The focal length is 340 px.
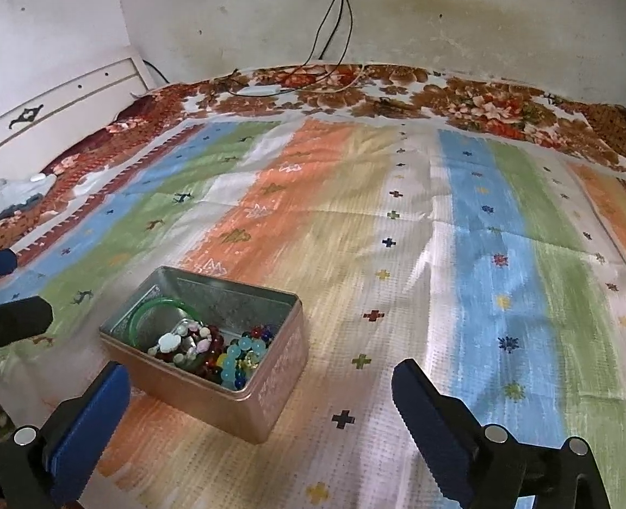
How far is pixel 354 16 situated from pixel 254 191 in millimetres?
825

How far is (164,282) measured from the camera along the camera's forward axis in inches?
11.11

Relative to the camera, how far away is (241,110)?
91.3 cm

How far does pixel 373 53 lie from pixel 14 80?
119.8 centimetres

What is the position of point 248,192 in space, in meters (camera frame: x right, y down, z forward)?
(-0.099, -0.098, 0.516)

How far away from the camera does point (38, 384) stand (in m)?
0.229

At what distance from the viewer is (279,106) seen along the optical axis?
0.914 metres

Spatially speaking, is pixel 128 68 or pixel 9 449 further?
pixel 128 68

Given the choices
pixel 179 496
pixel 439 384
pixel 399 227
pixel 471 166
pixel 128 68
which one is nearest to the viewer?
pixel 179 496

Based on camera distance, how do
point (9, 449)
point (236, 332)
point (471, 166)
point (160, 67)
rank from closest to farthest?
point (9, 449)
point (236, 332)
point (471, 166)
point (160, 67)

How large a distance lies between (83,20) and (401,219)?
137.5 cm

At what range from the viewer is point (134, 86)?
43.83 inches

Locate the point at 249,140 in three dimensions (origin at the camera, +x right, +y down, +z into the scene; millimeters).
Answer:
(-133, -251, 697)

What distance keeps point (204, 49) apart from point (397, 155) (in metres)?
0.978

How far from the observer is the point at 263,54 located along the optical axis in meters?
1.064

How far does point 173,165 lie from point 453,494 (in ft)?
2.315

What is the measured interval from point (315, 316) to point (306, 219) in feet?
0.553

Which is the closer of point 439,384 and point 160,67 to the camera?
point 439,384

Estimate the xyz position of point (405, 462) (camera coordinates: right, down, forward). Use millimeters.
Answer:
(69, 140, 192)

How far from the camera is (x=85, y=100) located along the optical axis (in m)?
0.912

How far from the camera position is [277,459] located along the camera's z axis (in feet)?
0.647

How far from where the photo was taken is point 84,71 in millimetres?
893

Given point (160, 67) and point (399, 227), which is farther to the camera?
point (160, 67)
